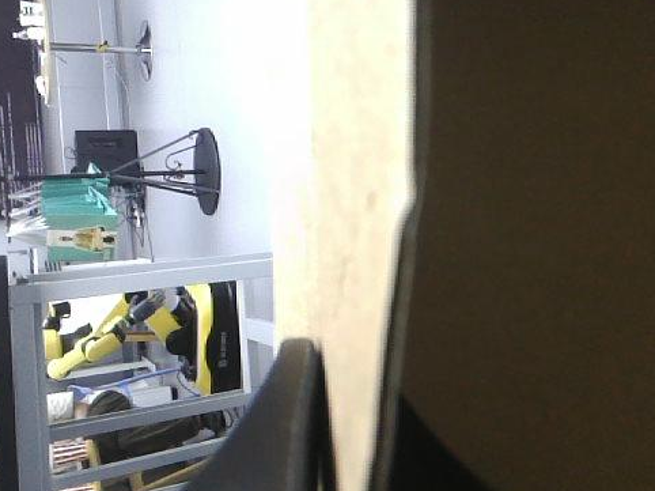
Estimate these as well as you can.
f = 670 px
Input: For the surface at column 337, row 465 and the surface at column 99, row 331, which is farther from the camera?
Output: the surface at column 99, row 331
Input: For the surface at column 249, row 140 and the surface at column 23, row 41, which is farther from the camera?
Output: the surface at column 23, row 41
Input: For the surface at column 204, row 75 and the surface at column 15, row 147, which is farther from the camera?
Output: the surface at column 15, row 147
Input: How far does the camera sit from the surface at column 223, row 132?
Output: roughly 10.1 feet
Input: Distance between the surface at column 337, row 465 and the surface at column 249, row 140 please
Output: roughly 9.1 feet
